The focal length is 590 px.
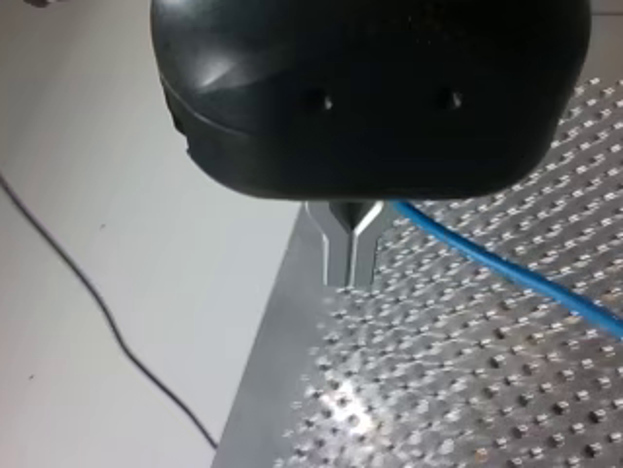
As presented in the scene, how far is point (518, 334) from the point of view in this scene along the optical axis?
15.09 inches

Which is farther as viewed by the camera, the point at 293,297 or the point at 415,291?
the point at 293,297

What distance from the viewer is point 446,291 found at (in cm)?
41.2

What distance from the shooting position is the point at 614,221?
0.398 m

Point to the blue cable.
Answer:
(555,293)

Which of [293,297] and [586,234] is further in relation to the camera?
[293,297]

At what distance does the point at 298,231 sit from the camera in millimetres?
476

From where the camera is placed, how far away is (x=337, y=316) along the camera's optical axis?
0.431 metres

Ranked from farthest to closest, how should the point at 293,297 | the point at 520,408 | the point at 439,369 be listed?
the point at 293,297 → the point at 439,369 → the point at 520,408

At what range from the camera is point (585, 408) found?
35.1 cm

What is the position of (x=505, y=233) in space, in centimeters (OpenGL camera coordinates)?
(13.6, 0.1, -41.9)

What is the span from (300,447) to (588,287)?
0.215 meters

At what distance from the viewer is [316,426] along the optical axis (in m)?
0.397

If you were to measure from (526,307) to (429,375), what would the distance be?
7.8 cm

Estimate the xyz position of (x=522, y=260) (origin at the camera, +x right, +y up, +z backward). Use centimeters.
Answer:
(14.4, -1.8, -40.6)

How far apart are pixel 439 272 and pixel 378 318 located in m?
0.054

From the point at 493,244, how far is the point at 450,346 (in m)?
0.080

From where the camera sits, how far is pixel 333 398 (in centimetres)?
40.3
